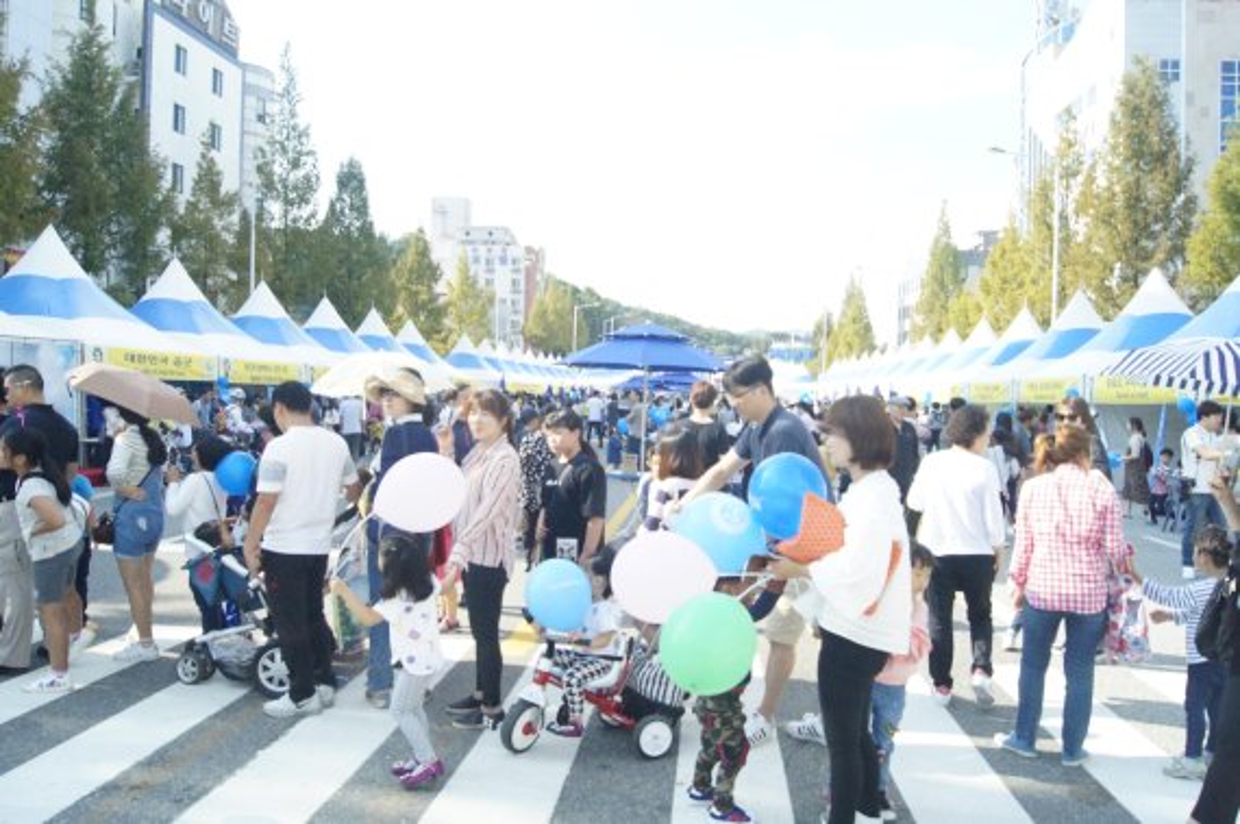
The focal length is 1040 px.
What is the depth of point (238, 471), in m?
6.953
